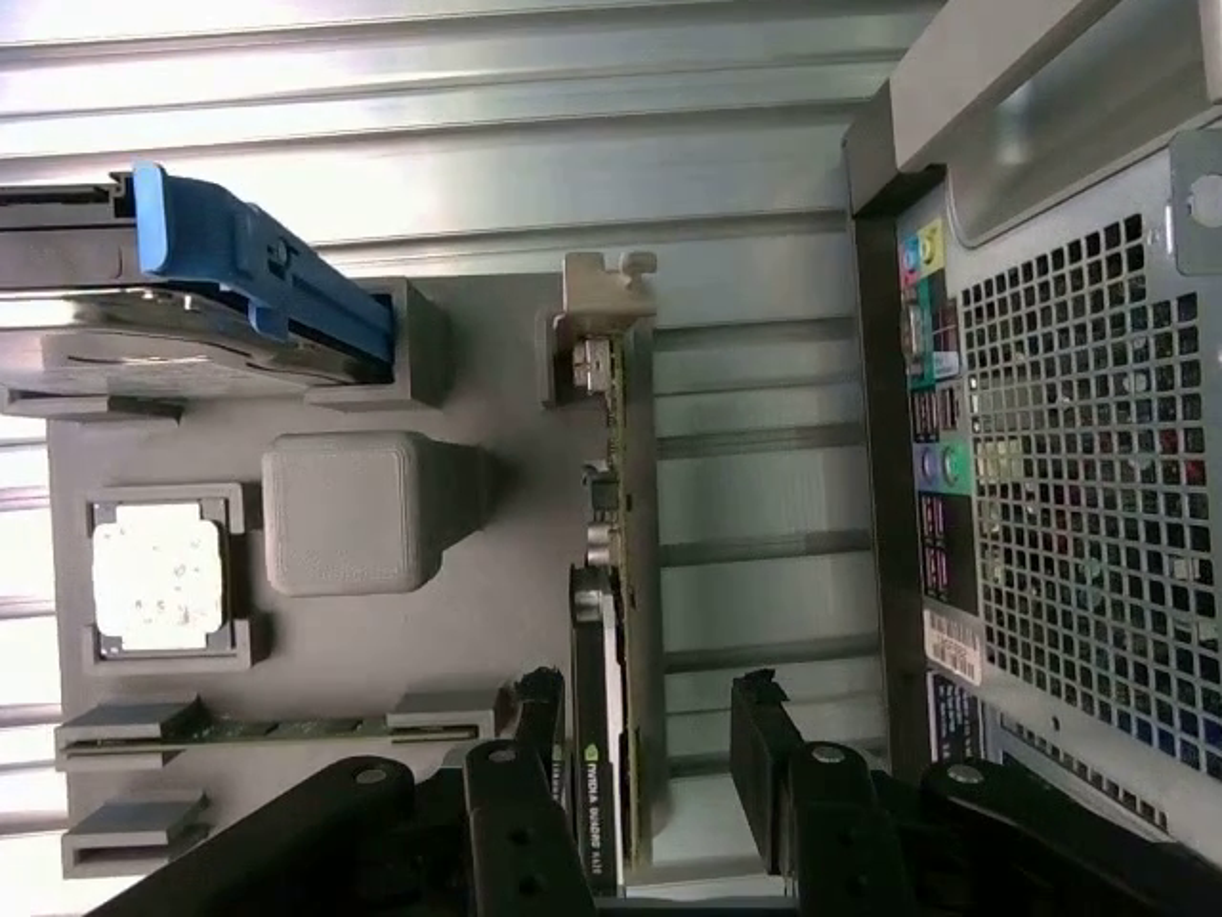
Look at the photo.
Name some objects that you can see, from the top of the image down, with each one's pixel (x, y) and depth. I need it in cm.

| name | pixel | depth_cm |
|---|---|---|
| blue plastic bracket | [186, 230] | 11.3 |
| hard drive | [151, 341] | 14.0 |
| gray rounded block | [363, 512] | 13.0 |

